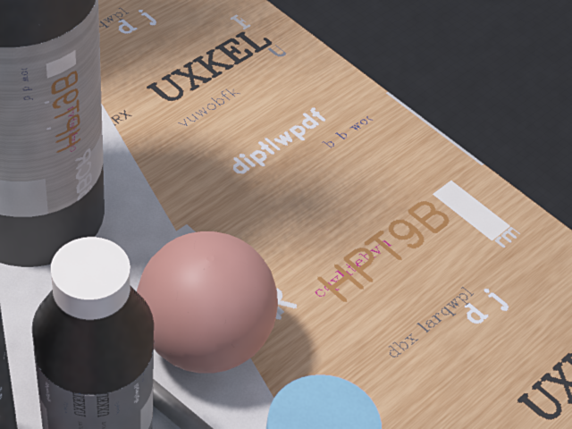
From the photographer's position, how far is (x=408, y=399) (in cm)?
61.0

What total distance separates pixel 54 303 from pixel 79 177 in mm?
127

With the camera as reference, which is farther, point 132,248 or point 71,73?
point 132,248

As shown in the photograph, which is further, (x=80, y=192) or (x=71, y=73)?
(x=80, y=192)

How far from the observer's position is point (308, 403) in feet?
1.08

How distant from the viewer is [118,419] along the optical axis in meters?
0.52

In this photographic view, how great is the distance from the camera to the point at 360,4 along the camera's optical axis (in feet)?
6.72

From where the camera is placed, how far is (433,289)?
0.65m

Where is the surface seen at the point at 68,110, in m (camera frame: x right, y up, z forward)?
(-0.098, 0.047, 0.565)

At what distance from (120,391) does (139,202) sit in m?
0.18

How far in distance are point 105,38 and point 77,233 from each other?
0.17 metres

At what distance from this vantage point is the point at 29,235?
0.62m

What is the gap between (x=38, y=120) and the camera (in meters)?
0.56

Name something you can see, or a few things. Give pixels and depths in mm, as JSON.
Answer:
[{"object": "bottle", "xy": [94, 342], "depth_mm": 488}]

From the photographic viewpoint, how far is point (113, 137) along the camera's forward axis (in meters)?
0.70

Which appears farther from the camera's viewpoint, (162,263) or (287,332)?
(287,332)

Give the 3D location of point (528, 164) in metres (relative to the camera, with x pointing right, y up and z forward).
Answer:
(0.358, 0.075, 1.852)

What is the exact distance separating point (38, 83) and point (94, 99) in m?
0.04
